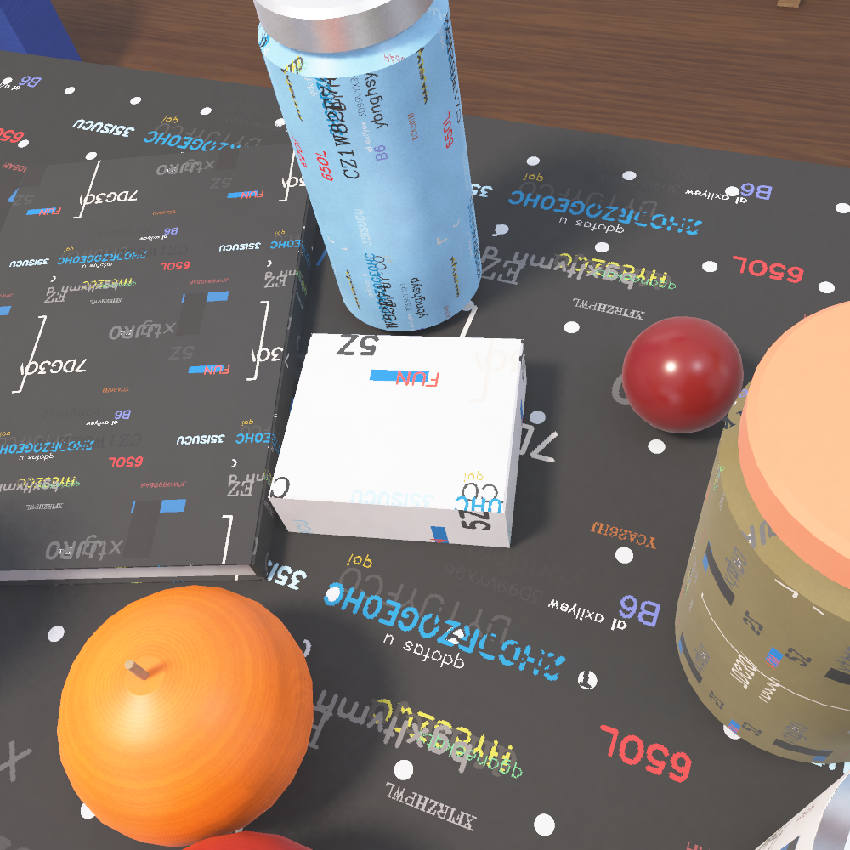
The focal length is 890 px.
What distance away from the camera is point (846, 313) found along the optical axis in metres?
0.196

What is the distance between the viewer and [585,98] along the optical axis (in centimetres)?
157.1

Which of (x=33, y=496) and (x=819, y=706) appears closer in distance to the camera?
(x=819, y=706)

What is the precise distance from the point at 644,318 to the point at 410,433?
0.119m

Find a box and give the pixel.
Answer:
(404, 439)

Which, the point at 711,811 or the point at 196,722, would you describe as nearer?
the point at 196,722

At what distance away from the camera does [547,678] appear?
29.4cm

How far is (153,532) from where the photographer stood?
0.328 m

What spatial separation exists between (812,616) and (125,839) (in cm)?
22.3

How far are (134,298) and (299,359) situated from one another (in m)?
0.081

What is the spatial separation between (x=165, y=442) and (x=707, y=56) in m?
1.530

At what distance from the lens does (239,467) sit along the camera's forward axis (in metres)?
0.338

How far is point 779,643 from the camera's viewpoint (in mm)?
207

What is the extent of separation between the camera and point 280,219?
40.9cm

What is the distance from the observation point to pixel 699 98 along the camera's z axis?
1530 millimetres

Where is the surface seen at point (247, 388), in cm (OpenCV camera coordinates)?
(-7.2, -1.5, 35.8)

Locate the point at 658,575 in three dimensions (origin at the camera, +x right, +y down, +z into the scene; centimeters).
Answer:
(8.1, 5.2, 30.8)

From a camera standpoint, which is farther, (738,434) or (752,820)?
(752,820)
